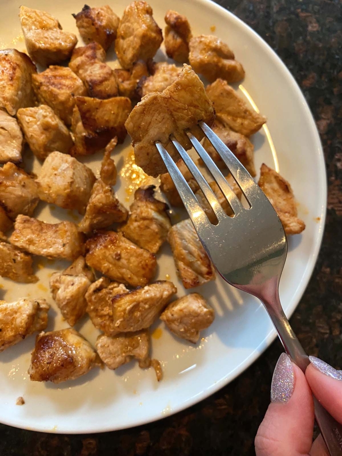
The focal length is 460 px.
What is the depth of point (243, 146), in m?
0.168
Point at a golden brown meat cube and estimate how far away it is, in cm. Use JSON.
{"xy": [171, 118], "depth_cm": 13.6}
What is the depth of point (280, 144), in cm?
17.5
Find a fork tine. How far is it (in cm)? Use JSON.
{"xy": [184, 191], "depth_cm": 13.5}
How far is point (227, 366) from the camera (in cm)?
15.4
